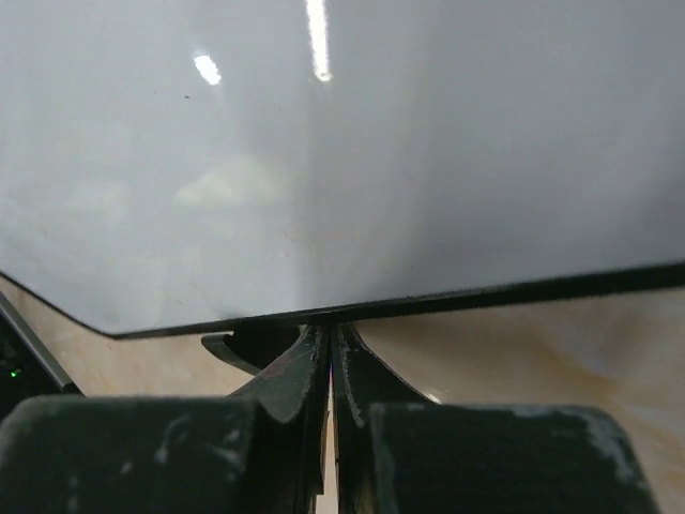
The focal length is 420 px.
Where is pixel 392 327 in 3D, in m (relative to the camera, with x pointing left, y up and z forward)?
(-0.017, -0.022, 0.139)

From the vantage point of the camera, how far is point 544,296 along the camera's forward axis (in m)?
0.11

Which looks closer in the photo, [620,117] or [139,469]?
[139,469]

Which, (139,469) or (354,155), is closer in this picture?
(139,469)

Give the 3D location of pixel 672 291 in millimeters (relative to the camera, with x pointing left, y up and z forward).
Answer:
(-74, -7, 92)

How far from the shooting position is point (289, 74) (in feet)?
0.44

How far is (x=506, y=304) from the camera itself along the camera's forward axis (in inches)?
4.54

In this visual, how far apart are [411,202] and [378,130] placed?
0.93 inches

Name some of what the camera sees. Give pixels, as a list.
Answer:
- small black clip [230,345]

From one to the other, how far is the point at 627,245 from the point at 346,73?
0.09 meters

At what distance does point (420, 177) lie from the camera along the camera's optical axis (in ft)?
0.39

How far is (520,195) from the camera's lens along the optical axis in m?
0.10

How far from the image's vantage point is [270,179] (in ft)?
0.50

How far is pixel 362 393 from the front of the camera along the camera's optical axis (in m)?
0.08

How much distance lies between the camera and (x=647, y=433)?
0.337 ft

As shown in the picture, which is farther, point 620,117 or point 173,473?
point 620,117

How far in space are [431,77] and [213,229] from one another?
10.9cm
